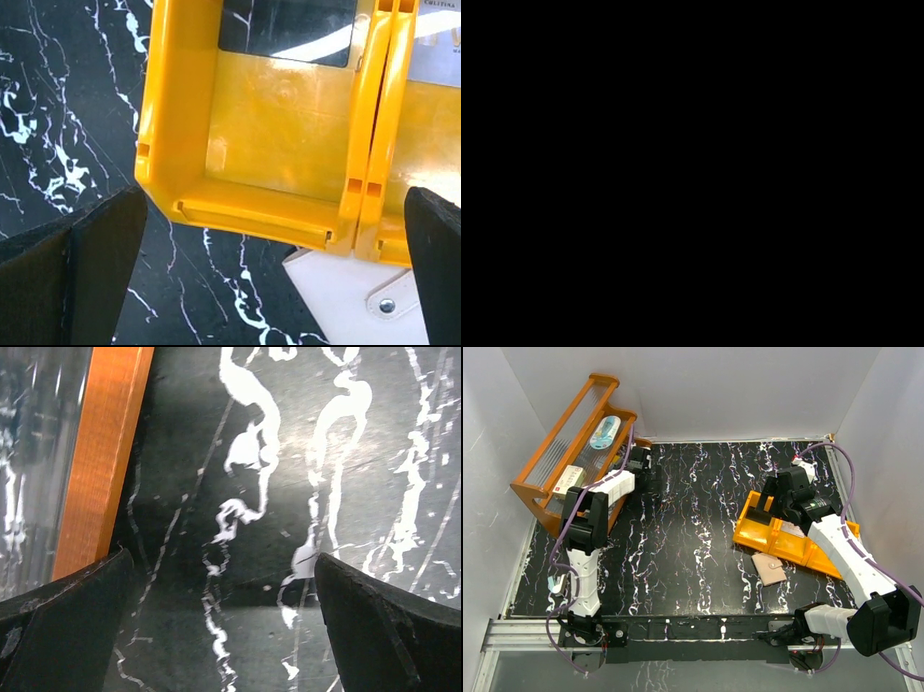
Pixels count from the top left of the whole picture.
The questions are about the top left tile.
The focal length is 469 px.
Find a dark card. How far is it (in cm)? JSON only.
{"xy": [289, 16], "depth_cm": 29.9}
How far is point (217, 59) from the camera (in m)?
0.311
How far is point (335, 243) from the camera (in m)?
0.268
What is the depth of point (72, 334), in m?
0.101
